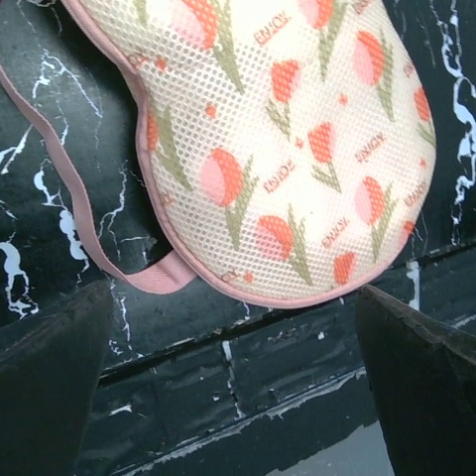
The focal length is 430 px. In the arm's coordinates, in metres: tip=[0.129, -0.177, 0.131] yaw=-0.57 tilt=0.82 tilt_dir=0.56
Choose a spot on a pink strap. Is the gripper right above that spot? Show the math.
Pink strap: pixel (161, 280)
Going straight down, the gripper lands at: (151, 244)
Error right in the picture: about 0.004 m
Error up in the picture: about -0.021 m
Picture right, in the arm's axes = (cos(yaw), sin(yaw)) = (cos(-0.57), sin(-0.57)) = (0.842, -0.540)
Picture up, in the arm's axes = (-sin(yaw), cos(yaw)) = (0.540, 0.842)
Move = error right * picture right + error up * picture up = 0.004 * (0.842, -0.540) + (-0.021) * (0.540, 0.842) = (-0.008, -0.020) m
Target = tip + move = (0.129, -0.177) + (-0.008, -0.020) = (0.121, -0.197) m
Distance to move = sqrt((-0.008)^2 + (-0.020)^2) = 0.022 m
Lined up (within 0.02 m)? 0.022 >= 0.02, so no
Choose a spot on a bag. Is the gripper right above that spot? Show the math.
Bag: pixel (286, 149)
Going straight down, the gripper lands at: (151, 244)
Error right in the picture: about 0.064 m
Error up in the picture: about 0.054 m
Picture right, in the arm's axes = (cos(yaw), sin(yaw)) = (cos(-0.57), sin(-0.57)) = (0.842, -0.540)
Picture up, in the arm's axes = (-sin(yaw), cos(yaw)) = (0.540, 0.842)
Move = error right * picture right + error up * picture up = 0.064 * (0.842, -0.540) + 0.054 * (0.540, 0.842) = (0.083, 0.011) m
Target = tip + move = (0.129, -0.177) + (0.083, 0.011) = (0.212, -0.166) m
Distance to move = sqrt(0.083^2 + 0.011^2) = 0.084 m
Lined up (within 0.02 m)? 0.084 >= 0.02, so no
